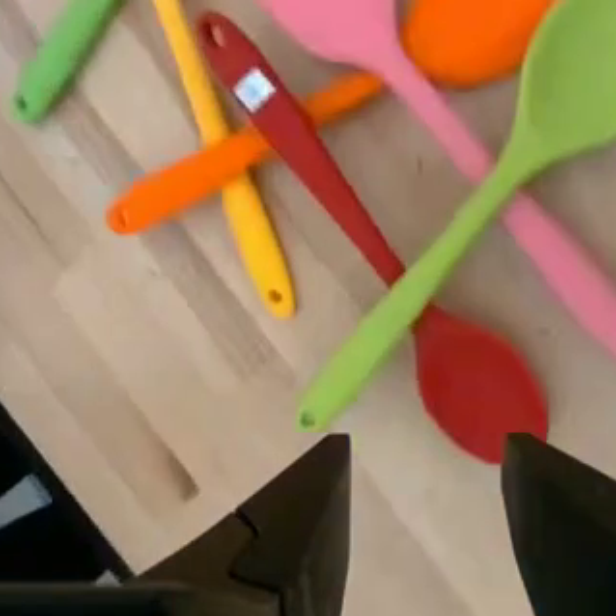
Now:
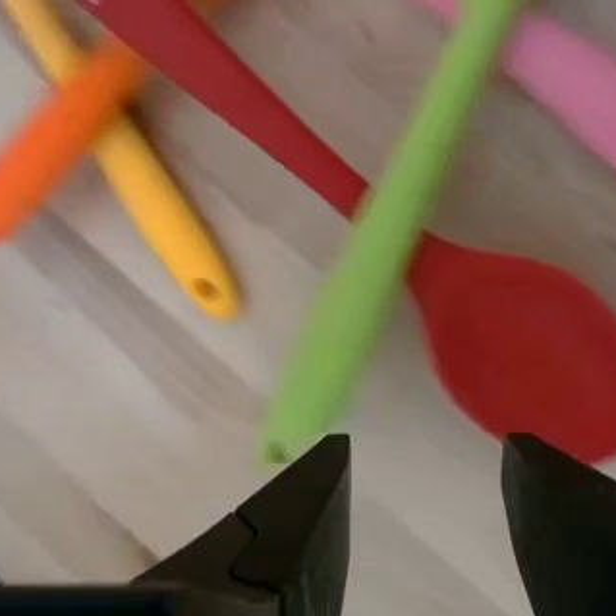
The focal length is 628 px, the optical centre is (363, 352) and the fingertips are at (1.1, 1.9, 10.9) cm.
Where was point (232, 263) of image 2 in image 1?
[296, 284]
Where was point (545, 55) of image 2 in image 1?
[526, 220]
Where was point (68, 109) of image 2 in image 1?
[209, 160]
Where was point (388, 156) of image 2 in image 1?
[419, 254]
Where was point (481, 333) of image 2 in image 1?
[452, 372]
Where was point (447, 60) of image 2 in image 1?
[468, 206]
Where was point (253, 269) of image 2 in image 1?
[309, 290]
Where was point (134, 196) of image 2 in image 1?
[240, 226]
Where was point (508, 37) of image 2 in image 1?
[508, 204]
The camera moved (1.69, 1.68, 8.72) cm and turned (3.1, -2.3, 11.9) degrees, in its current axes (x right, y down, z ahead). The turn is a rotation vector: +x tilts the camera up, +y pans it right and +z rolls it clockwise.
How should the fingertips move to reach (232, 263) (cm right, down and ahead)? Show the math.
In image 1: (296, 284)
Lens distortion: small
Without the rotation = (296, 284) rotated by (-3.1, 2.3, -11.9) degrees = (312, 331)
Disparity in x = 312 - 232 = 80 px
Pixels from centre = 312 - 363 = -51 px
Depth = (focal length * move right - pixels from centre * move ahead) / disparity = (628 * 1.69 - (-51) * 8.72) / 80 = (1061.32 - (-444.72)) / 80 = 1506.04 / 80 = 18.8 cm
Right of the camera = (x - centre x) * depth / focal length = (232 - 363) * 18.8 / 628 = -3.9 cm
Down from the camera = (y - centre y) * depth / focal length = (263 - 352) * 18.8 / 628 = -2.7 cm
Offset = (right, down, depth) - fingertips = (-3.9, -2.7, 18.8) - (1.1, 1.9, 10.9) = (-5.0, -4.6, 7.9) cm
Is that point where the fingertips would close? no
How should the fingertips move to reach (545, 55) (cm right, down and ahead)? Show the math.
In image 1: (526, 220)
Lens distortion: small
Without the rotation = (526, 220) rotated by (-3.1, 2.3, -11.9) degrees = (524, 221)
Disparity in y = 221 - 55 = 166 px
Pixels from centre = 221 - 352 = -131 px
Depth = (focal length * move down - pixels from centre * move ahead) / disparity = (628 * 1.68 - (-131) * 8.72) / 166 = (1055.04 - (-1142.32)) / 166 = 2197.36 / 166 = 13.2 cm
Right of the camera = (x - centre x) * depth / focal length = (545 - 363) * 13.2 / 628 = 3.8 cm
Down from the camera = (y - centre y) * depth / focal length = (55 - 352) * 13.2 / 628 = -6.2 cm
Offset = (right, down, depth) - fingertips = (3.8, -6.2, 13.2) - (1.1, 1.9, 10.9) = (2.7, -8.1, 2.3) cm
Is that point where the fingertips would close? no
